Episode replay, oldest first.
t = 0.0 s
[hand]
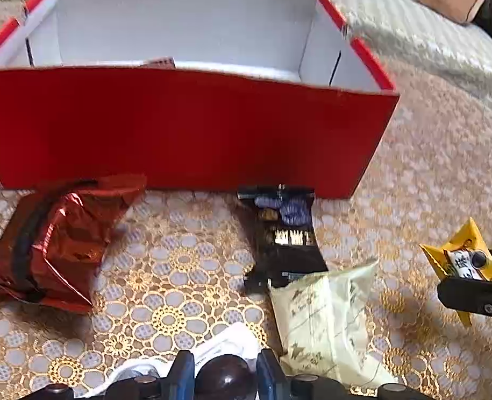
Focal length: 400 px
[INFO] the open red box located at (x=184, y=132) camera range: 253 millimeters
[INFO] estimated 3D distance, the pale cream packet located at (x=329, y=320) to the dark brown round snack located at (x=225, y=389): 78 millimeters
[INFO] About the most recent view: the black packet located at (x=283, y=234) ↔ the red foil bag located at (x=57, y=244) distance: 132 millimeters
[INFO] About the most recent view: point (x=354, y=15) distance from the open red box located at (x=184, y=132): 865 millimeters
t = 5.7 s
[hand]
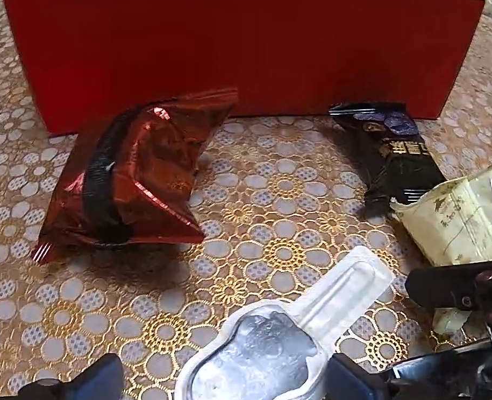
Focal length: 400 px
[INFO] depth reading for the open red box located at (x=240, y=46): 213 millimeters
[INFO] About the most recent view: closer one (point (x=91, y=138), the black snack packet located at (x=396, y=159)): point (x=91, y=138)
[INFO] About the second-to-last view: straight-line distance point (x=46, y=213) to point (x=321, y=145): 180 millimeters
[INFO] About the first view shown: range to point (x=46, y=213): 197 millimeters
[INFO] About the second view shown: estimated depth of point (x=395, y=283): 185 millimeters
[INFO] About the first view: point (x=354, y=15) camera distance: 930 millimeters
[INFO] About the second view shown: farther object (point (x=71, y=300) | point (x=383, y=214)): point (x=383, y=214)
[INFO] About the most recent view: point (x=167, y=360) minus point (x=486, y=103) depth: -156 millimeters
